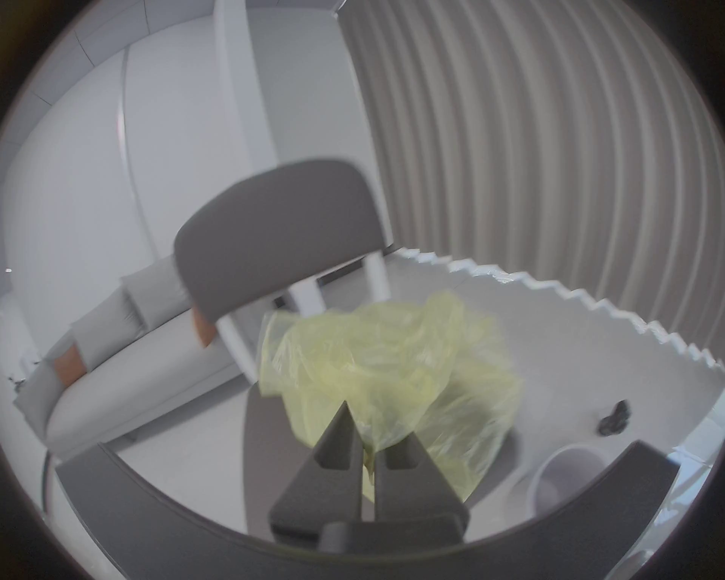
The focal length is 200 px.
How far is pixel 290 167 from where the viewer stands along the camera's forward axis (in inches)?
11.35

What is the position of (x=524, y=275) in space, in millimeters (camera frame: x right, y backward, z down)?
(1127, -1131, -107)

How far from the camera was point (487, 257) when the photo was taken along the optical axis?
1.323 meters

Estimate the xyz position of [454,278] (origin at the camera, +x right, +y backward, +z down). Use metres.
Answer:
(0.685, -1.391, -0.095)

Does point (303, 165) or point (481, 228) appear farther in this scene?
point (481, 228)

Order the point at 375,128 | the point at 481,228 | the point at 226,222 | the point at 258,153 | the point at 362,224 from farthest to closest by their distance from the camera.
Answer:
1. the point at 375,128
2. the point at 481,228
3. the point at 258,153
4. the point at 362,224
5. the point at 226,222

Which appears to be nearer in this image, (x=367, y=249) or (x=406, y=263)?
(x=367, y=249)

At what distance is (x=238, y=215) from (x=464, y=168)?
4.848 feet

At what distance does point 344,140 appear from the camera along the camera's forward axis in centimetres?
150.8

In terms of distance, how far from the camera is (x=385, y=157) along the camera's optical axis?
1.652m

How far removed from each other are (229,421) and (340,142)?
85.28 inches

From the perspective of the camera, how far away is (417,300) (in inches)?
49.85

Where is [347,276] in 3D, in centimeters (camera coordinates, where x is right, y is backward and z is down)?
(-14.9, -186.0, -13.1)

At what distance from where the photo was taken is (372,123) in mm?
1529

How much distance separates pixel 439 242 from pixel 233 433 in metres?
1.907

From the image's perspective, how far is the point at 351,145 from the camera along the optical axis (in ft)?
5.122

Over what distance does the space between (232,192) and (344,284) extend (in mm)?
1460

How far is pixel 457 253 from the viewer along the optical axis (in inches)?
59.55

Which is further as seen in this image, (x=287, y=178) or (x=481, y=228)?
(x=481, y=228)

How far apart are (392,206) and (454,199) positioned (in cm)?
73.0

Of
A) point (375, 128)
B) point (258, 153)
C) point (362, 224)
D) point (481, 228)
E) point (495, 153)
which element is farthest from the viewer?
point (375, 128)

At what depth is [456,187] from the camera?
1256mm

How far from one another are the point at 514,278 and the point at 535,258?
8.58 inches
